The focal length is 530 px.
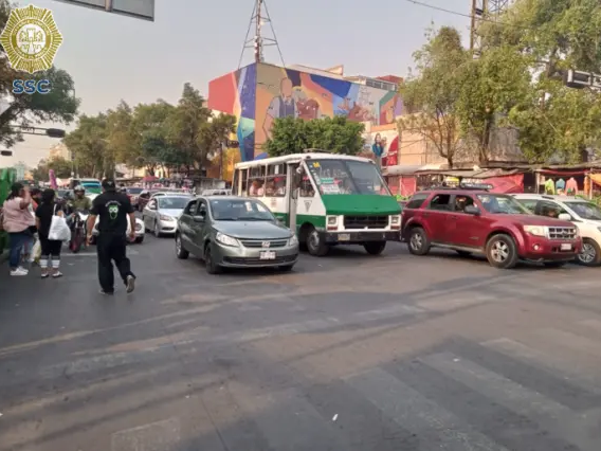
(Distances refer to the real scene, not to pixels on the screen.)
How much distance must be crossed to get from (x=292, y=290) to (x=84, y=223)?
796 cm

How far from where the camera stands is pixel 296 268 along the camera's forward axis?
11328 mm

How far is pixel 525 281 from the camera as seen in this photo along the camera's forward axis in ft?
33.9

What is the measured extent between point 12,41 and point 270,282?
1062 cm

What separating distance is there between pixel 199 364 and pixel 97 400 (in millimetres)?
1086

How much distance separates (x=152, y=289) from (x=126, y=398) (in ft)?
15.6

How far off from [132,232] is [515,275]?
7.58 meters

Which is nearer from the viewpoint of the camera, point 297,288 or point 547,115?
point 297,288

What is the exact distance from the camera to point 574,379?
15.7 feet

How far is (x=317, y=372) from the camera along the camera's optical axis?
491 centimetres

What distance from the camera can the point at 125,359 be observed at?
525 cm

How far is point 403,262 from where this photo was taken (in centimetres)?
1284

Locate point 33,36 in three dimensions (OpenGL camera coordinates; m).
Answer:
(-7.05, 4.98, -14.08)

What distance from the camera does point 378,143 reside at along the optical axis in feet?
148

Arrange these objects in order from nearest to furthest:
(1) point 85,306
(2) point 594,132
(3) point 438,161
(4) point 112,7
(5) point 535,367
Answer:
(5) point 535,367, (1) point 85,306, (4) point 112,7, (2) point 594,132, (3) point 438,161

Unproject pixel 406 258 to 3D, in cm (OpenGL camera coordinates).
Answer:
(270, -85, -1354)

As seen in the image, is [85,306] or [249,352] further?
[85,306]

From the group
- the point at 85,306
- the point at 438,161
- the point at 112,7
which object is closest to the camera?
the point at 85,306

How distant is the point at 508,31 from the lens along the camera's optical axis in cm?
3124

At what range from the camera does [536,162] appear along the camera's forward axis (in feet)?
92.3

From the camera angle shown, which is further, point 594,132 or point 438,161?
point 438,161

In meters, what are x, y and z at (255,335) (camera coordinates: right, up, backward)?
(-0.52, -1.26, -6.16)

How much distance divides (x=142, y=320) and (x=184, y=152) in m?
50.7
